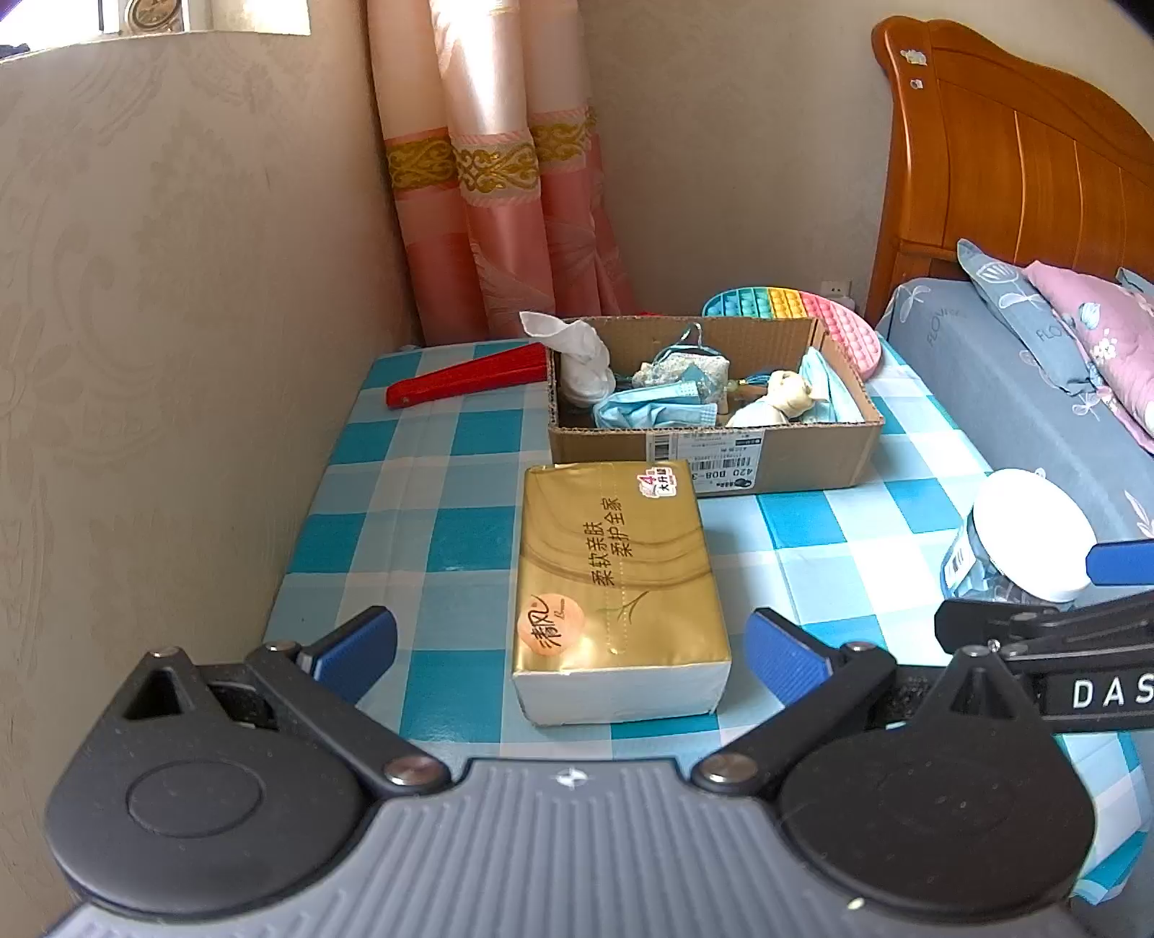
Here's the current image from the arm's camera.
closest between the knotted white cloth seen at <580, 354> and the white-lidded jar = the white-lidded jar
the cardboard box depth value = 336 mm
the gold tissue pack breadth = 94 mm
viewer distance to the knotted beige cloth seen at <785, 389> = 341 mm
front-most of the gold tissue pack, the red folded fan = the gold tissue pack
